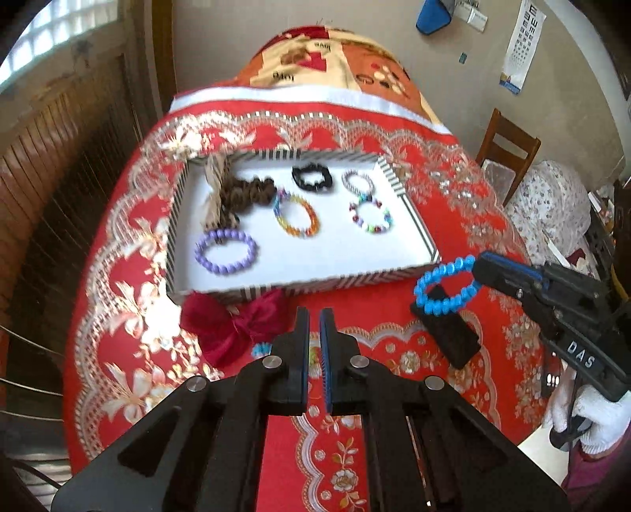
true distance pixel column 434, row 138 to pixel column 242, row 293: 22.8 inches
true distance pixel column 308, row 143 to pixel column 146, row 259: 13.5 inches
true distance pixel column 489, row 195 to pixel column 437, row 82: 21.8 inches
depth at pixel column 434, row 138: 20.1 inches
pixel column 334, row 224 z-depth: 13.1 inches
